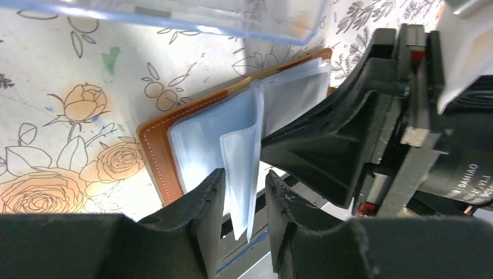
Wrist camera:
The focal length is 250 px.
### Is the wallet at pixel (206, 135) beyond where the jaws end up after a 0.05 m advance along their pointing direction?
Nope

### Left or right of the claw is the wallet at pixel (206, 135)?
Left

